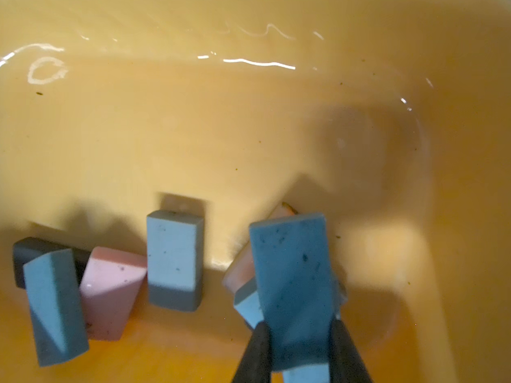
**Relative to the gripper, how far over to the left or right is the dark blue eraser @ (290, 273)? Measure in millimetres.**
1 mm left

